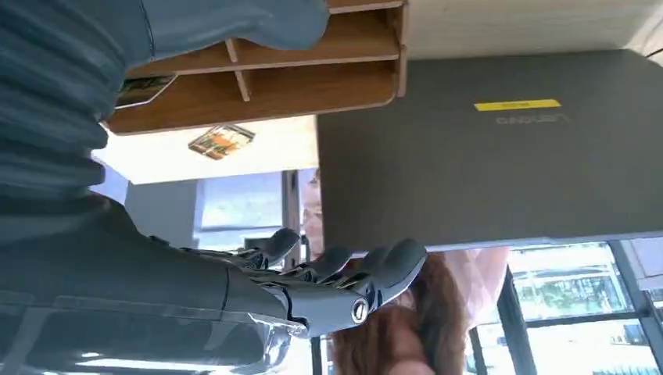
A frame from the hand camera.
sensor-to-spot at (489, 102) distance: 11.8 inches
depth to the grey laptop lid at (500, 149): 9.9 inches
